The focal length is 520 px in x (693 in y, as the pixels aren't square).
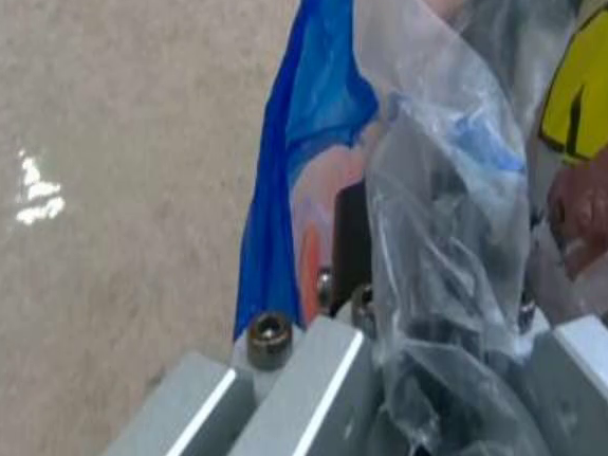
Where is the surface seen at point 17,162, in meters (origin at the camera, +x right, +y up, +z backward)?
(-0.210, 0.037, -0.404)

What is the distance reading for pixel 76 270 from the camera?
0.400 m

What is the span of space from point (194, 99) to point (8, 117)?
13.4cm

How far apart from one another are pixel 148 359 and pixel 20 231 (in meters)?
0.115

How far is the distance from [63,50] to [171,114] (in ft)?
0.297

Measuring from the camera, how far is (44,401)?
1.258 ft

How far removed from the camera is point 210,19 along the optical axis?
452mm

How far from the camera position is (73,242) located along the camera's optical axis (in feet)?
1.320

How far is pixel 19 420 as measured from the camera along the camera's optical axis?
0.379 m

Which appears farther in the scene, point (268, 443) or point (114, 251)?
point (114, 251)

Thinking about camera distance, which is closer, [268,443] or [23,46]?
[268,443]

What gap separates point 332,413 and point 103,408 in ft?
1.152

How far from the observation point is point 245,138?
0.443 meters

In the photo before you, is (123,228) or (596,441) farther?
(123,228)

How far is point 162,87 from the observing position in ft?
1.424

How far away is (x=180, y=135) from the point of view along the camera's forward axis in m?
0.431

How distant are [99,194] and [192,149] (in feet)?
0.241

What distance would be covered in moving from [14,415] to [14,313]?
0.168 ft

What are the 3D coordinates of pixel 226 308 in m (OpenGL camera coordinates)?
(-0.059, -0.046, -0.418)

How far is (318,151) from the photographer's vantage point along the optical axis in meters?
0.140

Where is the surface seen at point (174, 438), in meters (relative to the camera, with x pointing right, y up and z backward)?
(-0.018, -0.022, -0.077)
